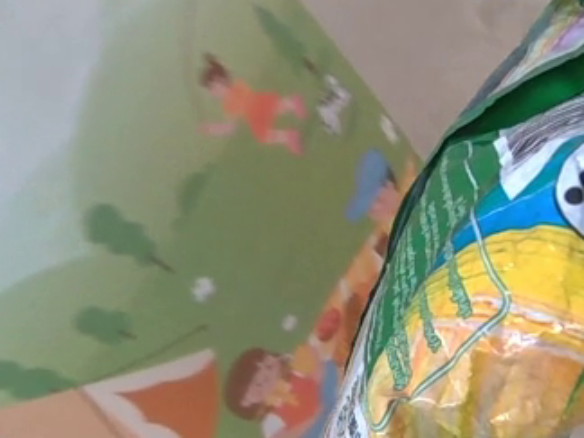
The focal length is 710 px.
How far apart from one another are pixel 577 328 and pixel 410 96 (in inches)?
15.88

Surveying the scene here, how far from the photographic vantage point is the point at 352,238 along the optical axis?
0.30m

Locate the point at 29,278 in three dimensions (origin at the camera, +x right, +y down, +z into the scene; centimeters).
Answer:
(-7.6, 1.8, 21.3)

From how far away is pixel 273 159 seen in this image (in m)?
0.26

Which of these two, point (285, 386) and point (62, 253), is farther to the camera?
point (285, 386)

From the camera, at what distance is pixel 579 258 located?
0.06 metres

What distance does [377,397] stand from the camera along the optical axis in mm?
70

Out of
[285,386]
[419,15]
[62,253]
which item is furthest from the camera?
[419,15]

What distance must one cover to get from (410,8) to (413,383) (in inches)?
18.47

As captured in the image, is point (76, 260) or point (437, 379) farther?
point (76, 260)

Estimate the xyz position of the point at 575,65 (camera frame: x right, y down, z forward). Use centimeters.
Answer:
(2.9, -1.6, 7.2)

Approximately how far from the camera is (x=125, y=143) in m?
0.22

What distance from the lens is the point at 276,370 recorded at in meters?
0.28

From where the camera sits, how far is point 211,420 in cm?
27.0

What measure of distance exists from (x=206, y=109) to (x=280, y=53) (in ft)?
0.14

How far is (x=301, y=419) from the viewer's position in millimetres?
302

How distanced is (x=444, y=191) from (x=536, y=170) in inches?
0.55

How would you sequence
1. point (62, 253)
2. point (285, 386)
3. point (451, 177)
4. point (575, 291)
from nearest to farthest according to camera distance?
point (575, 291) → point (451, 177) → point (62, 253) → point (285, 386)

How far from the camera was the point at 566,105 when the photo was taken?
7.0cm

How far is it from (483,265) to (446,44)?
41.5 centimetres

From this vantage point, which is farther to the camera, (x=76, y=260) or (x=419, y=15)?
(x=419, y=15)

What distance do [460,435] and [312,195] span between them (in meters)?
0.21

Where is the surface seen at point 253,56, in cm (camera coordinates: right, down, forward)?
(-1.3, -5.6, 25.2)
